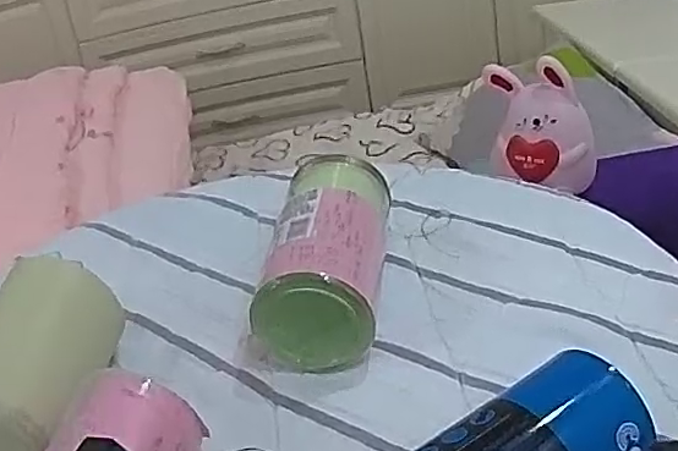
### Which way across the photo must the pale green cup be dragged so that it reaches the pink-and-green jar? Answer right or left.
right

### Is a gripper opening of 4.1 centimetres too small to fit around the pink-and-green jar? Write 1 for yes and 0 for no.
1

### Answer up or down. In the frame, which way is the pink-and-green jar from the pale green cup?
up

